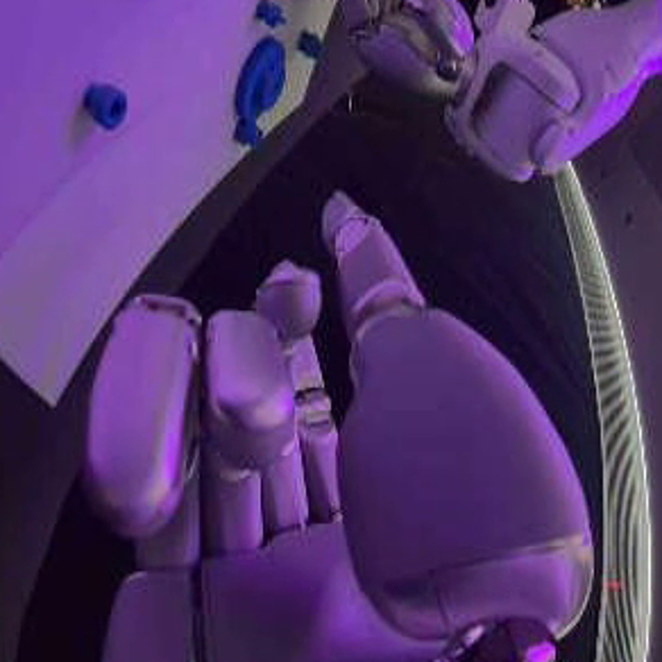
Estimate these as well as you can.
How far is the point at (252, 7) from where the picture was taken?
Depth: 0.166 meters.
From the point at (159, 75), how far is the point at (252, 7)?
They're about 0.087 meters apart.
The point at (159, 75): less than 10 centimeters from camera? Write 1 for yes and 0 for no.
0
